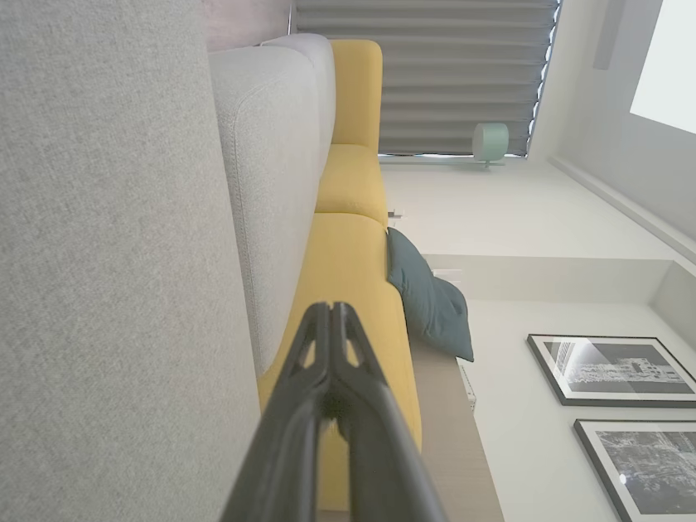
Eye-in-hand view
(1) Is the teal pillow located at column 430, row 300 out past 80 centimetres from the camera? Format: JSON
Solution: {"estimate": true}
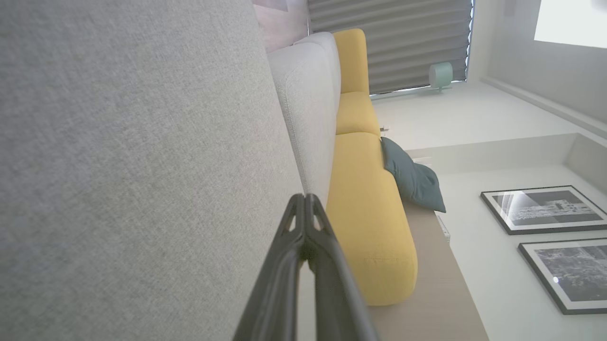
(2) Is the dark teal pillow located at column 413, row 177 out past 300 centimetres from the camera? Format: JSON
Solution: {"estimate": false}
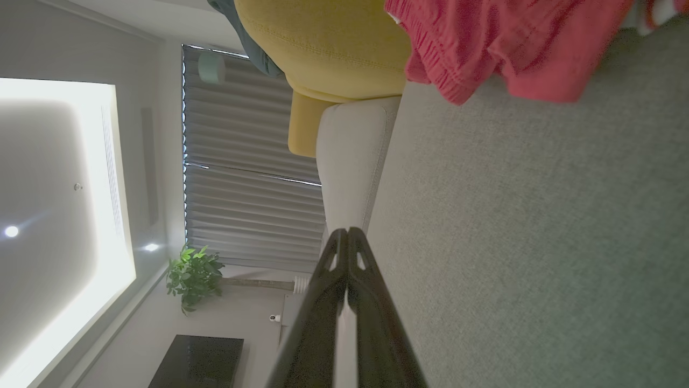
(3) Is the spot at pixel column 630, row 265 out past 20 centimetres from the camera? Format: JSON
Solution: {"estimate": false}
